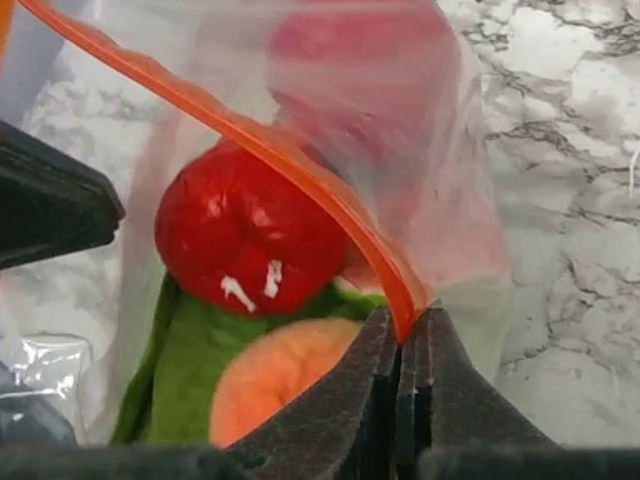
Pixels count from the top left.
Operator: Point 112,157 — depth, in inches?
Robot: Around 24.0 in
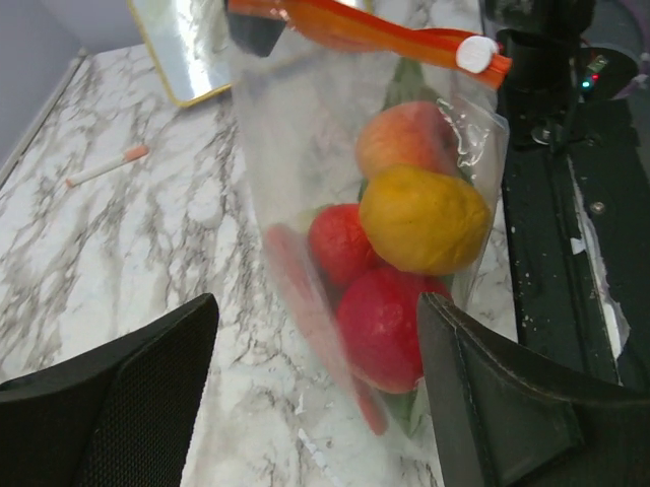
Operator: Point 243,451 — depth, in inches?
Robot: Around 14.1 in
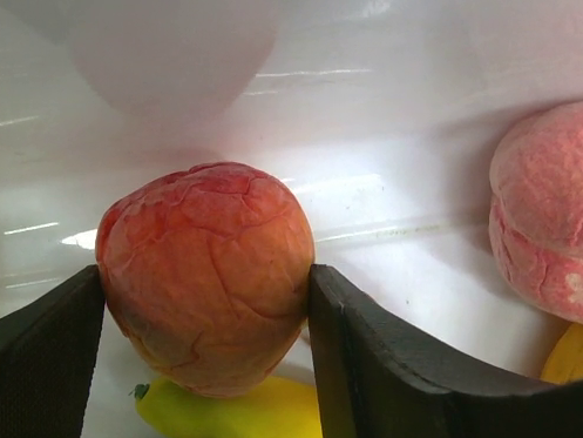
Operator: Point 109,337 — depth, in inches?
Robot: Around 6.8 in
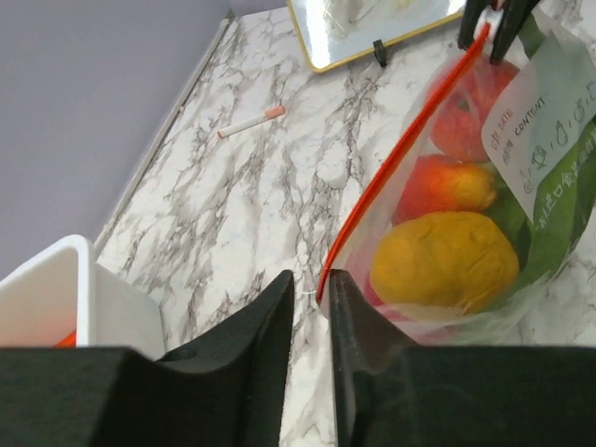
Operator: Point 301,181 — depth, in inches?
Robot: Around 22.0 in
